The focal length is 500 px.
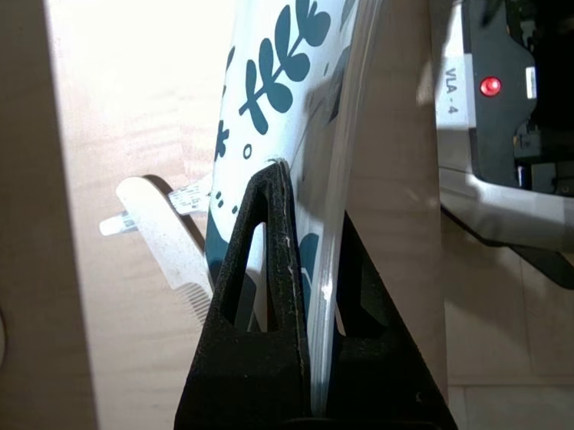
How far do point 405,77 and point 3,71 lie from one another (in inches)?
9.04

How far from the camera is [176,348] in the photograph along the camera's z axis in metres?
0.286

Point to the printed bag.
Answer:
[291, 30]

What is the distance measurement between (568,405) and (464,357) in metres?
0.196

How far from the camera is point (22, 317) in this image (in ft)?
1.007

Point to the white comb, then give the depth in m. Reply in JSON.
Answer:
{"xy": [163, 237], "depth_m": 0.260}

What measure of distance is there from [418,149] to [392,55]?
4.7cm

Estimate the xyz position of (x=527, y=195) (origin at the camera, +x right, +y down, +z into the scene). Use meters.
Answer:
(0.321, -0.026, 0.698)

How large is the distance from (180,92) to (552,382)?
37.82 inches

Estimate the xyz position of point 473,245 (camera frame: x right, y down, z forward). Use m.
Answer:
(0.338, 0.056, 0.949)

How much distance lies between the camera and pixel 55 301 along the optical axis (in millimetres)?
300

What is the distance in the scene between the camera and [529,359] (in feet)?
3.164

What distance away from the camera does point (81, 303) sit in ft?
0.969

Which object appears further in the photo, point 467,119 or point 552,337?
point 552,337

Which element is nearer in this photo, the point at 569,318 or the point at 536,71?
the point at 536,71

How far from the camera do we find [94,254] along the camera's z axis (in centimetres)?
28.8

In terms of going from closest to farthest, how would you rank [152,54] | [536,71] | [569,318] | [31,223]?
[152,54] < [31,223] < [536,71] < [569,318]

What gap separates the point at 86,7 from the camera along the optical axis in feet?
0.868

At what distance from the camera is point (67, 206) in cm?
28.7
